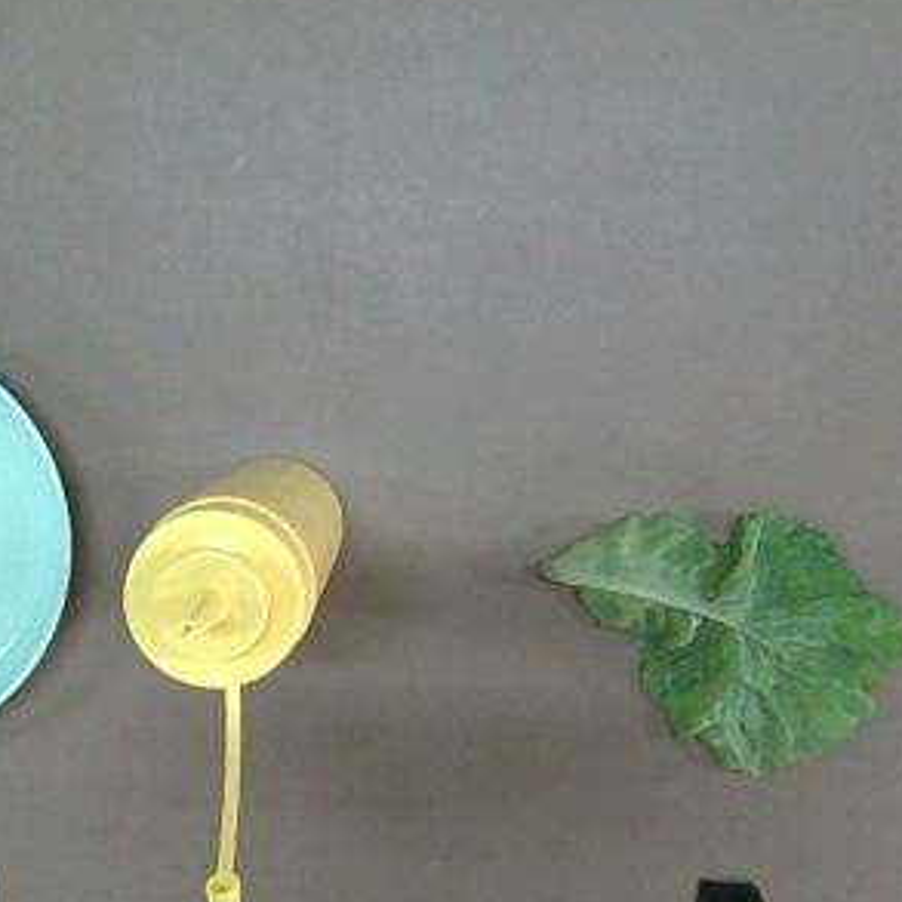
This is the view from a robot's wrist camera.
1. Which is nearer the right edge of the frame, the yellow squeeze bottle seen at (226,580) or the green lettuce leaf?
The green lettuce leaf
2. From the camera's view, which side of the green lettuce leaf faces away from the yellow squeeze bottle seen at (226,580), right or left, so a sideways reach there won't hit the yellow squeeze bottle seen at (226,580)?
Right
